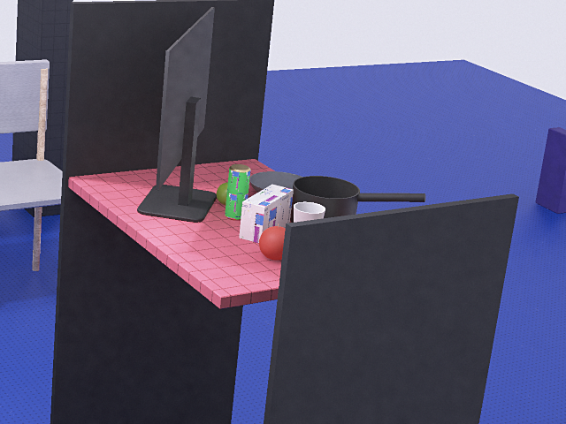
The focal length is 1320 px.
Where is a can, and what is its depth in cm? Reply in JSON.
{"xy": [237, 191], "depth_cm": 326.2}
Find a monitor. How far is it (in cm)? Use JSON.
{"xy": [182, 126], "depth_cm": 324.3}
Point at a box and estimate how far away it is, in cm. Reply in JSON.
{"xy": [265, 211], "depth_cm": 314.1}
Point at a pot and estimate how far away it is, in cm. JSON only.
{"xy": [342, 194], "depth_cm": 339.0}
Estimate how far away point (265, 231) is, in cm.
305.6
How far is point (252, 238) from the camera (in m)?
3.167
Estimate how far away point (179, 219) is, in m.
3.251
